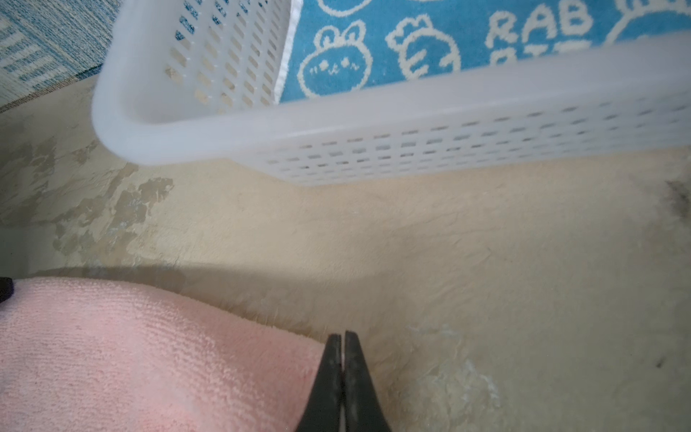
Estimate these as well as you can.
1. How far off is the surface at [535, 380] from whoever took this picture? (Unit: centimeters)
12.0 cm
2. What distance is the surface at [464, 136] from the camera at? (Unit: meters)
0.107 m
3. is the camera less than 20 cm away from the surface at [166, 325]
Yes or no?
yes
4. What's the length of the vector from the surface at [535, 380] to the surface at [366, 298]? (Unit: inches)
3.6 in
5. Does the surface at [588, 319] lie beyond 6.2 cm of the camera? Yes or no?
yes
